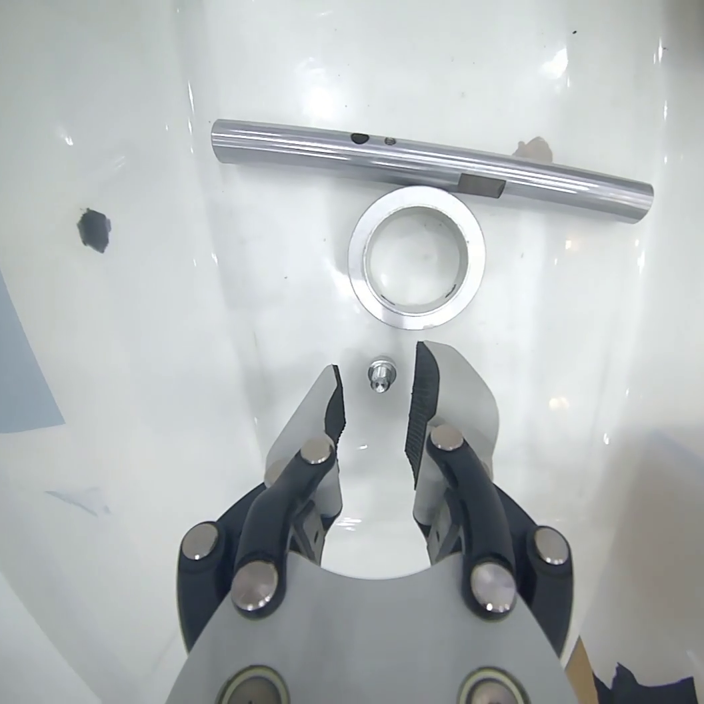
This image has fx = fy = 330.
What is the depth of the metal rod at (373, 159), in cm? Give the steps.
Physical size ≈ 16.6 cm
Opposite edges: (211, 136), (652, 199)
Size in the image = √((652 − 211)² + (199 − 136)²) = 445 px
Depth = focal length × physical size ÷ size in the image = 330 × 16.6 ÷ 445 = 12.3 cm
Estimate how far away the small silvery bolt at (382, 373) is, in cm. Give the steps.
Physical size ≈ 1.7 cm
Opposite edges: (382, 357), (382, 393)
Size in the image = 393 − 357 = 36 px
Depth = focal length × physical size ÷ size in the image = 330 × 1.7 ÷ 36 = 15.6 cm
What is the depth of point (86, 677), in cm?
25.3
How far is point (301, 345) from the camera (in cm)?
14.9
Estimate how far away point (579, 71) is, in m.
0.109
